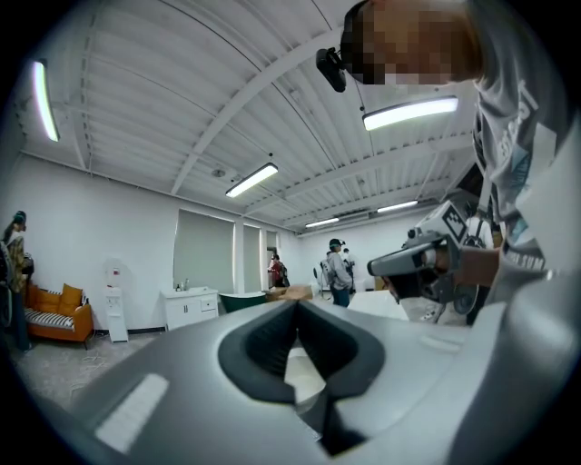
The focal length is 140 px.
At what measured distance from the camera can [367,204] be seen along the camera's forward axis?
3.599 meters

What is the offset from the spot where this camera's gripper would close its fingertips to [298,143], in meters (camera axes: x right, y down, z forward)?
(0.044, -1.335, 1.675)

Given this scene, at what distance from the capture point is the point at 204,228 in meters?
3.015

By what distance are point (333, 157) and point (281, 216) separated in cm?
293.3

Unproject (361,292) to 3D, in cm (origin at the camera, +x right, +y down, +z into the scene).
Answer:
(136.9, 124.5, 249.8)

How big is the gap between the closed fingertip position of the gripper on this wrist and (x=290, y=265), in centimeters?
508.9

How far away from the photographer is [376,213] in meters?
4.447

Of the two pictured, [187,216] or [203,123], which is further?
[187,216]

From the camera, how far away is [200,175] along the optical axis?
7.045 ft

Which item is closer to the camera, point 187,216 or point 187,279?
point 187,279

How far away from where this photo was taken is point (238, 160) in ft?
6.474

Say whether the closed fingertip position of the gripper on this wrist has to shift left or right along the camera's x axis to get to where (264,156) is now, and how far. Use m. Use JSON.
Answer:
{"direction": "left", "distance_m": 0.484}

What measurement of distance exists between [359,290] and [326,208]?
292.6 cm

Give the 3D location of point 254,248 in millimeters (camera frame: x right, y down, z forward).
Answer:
(-1281, 524, 4262)

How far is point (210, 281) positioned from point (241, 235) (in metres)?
1.520

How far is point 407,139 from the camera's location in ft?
5.111

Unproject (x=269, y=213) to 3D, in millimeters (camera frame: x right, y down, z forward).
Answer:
(-829, -594, 4380)

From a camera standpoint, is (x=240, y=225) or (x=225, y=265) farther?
(x=240, y=225)

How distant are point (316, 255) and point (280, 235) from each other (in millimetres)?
1723

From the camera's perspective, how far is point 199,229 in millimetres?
2891

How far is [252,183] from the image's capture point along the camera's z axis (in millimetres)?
2096

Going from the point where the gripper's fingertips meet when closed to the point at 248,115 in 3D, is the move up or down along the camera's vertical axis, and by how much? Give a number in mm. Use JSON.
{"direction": "up", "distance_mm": 1410}

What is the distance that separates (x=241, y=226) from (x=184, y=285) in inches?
85.40

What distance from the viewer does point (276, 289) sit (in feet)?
12.453

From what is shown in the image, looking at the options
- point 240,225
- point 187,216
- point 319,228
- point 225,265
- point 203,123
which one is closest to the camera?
point 203,123

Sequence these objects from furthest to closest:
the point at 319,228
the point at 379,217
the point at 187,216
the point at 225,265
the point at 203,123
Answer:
the point at 319,228, the point at 379,217, the point at 225,265, the point at 187,216, the point at 203,123

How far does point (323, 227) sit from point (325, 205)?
137.5 centimetres
